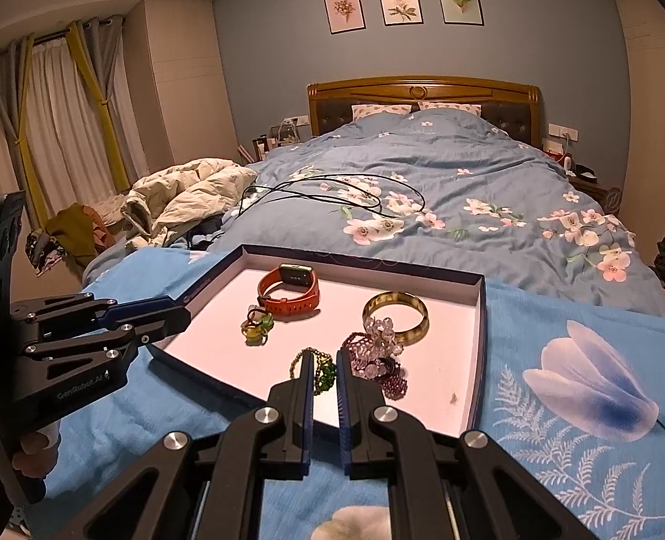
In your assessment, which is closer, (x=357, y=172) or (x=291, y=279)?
(x=291, y=279)

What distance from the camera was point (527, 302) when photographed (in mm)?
257

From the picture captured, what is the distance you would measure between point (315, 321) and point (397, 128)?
1.62m

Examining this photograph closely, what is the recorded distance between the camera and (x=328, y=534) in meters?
0.12

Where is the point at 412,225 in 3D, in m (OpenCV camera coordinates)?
(0.185, -0.104, 0.656)

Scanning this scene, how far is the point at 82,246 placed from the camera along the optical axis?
142.7 centimetres

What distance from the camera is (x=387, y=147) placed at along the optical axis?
1.11 meters

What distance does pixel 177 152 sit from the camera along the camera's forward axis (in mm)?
2161

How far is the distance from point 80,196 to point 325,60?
233.9 cm

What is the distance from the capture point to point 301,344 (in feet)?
0.85

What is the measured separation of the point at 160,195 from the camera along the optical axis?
0.81m

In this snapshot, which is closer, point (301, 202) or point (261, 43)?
point (301, 202)

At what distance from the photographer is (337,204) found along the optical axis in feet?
2.15

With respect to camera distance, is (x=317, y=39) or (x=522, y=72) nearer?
(x=522, y=72)

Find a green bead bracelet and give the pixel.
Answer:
(323, 372)

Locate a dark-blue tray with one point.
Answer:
(477,339)

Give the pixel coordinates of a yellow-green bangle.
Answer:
[397, 320]

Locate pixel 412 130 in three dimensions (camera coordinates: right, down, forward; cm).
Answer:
(45.1, -78.7, 147.8)

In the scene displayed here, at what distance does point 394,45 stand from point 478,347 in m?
2.36

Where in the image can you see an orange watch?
(290, 291)

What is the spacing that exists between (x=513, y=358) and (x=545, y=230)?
0.56m
